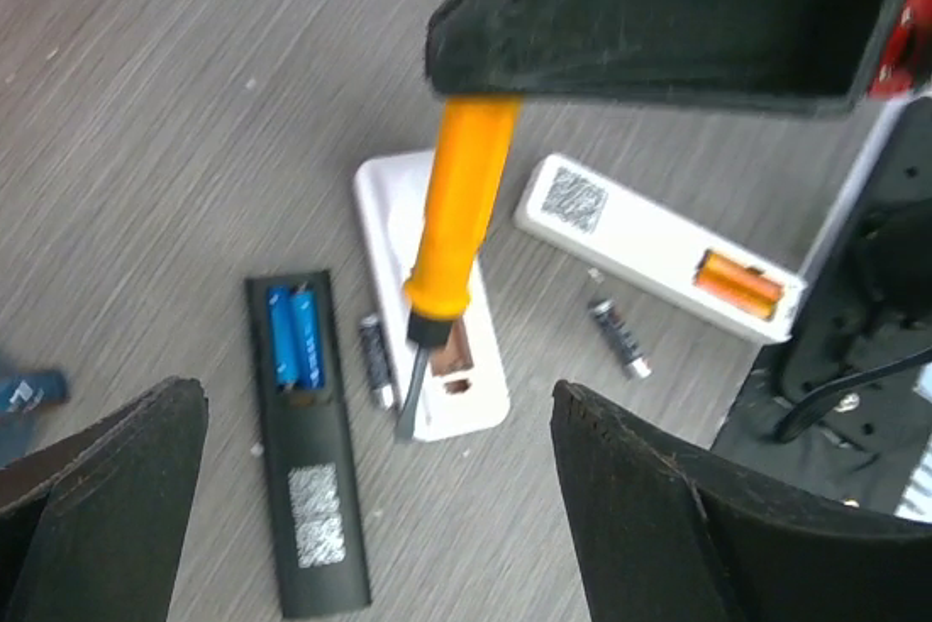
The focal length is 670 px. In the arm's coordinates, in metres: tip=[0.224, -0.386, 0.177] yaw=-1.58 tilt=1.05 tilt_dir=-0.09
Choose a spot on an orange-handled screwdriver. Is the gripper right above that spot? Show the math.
Orange-handled screwdriver: at (480, 122)
Where the gripper would land: (333, 408)
Error right in the image ≈ 0.020 m
Error up in the image ≈ 0.059 m
Image right, in the arm's axes = (cos(yaw), sin(yaw)) = (cos(-1.58), sin(-1.58)) = (-0.009, -1.000)
Image up, in the arm's axes = (-sin(yaw), cos(yaw)) = (1.000, -0.009)
Move = error right · image right + error up · image up = 0.020 · (-0.009, -1.000) + 0.059 · (1.000, -0.009) = (0.059, -0.021) m
Goal = tip + move = (0.224, -0.386) + (0.059, -0.021) = (0.283, -0.407) m
Distance to move = √(0.059² + (-0.021)²) = 0.063 m
Lined up (within 0.02 m)? 0.063 ≥ 0.02, so no
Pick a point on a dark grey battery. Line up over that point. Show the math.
Dark grey battery: at (622, 343)
Where the gripper would land: (333, 408)
Error right in the image ≈ 0.141 m
Error up in the image ≈ 0.031 m
Image right, in the arm's axes = (cos(yaw), sin(yaw)) = (cos(-1.58), sin(-1.58)) = (-0.009, -1.000)
Image up, in the arm's axes = (-sin(yaw), cos(yaw)) = (1.000, -0.009)
Move = error right · image right + error up · image up = 0.141 · (-0.009, -1.000) + 0.031 · (1.000, -0.009) = (0.030, -0.141) m
Goal = tip + move = (0.224, -0.386) + (0.030, -0.141) = (0.254, -0.527) m
Distance to move = √(0.030² + (-0.141)²) = 0.144 m
Lined up before the move (within 0.02 m)? 0.144 ≥ 0.02, so no
